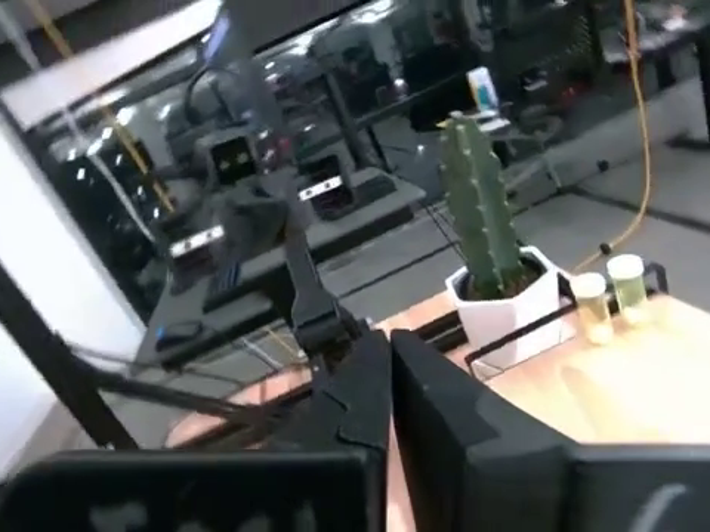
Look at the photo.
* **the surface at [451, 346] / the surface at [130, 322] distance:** 362 cm
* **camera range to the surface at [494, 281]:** 60 cm
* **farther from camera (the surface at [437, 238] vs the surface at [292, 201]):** the surface at [437, 238]
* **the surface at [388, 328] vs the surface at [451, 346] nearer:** the surface at [451, 346]
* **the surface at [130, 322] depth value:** 381 cm
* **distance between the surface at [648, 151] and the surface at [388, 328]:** 295 cm
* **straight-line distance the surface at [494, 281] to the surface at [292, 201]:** 29 cm
